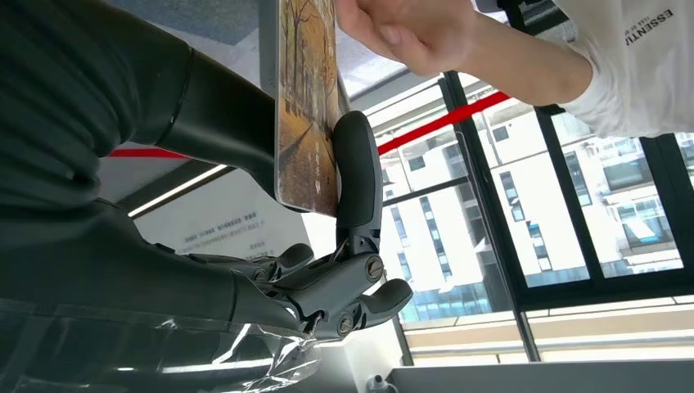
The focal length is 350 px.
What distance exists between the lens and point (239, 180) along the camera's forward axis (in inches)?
152.66

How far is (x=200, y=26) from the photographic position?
1773 mm

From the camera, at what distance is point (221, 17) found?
1758 mm

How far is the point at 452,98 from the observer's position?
358.4 centimetres

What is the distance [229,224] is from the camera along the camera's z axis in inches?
151.78

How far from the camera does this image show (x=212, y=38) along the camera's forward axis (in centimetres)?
190.8

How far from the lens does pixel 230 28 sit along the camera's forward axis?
73.43 inches
